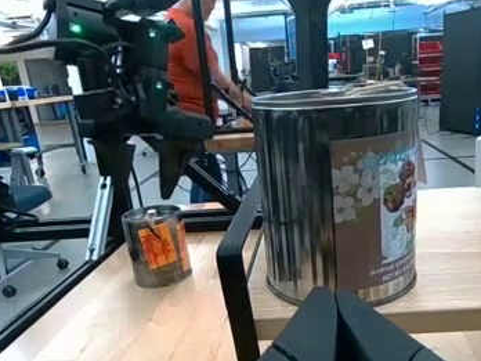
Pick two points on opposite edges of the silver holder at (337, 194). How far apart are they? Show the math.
True size ≈ 6.7 cm
Edges: (261, 200), (417, 192)
Apparent size = √((417 − 261)² + (200 − 192)²) = 156 px
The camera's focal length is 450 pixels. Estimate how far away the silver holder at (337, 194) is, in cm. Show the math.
Depth = focal length × true size / apparent size = 450 × 6.7 / 156 = 19.3 cm
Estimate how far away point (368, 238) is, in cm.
18.5
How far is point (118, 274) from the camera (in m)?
0.629
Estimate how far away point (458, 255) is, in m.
0.242
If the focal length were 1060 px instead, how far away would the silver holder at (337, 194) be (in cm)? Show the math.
Depth = focal length × true size / apparent size = 1060 × 6.7 / 156 = 45.5 cm
